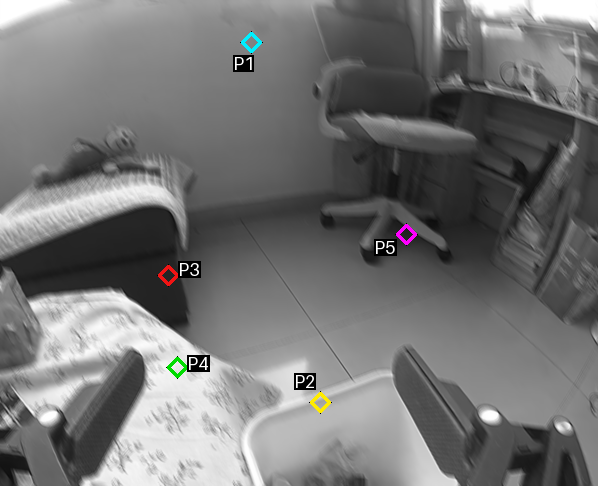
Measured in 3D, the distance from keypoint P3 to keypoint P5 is 100.9 centimetres.
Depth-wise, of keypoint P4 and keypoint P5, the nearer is keypoint P4.
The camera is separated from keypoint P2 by 32.2 centimetres.
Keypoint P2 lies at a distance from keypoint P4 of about 18.8 centimetres.
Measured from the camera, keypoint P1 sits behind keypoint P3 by 37.4 centimetres.
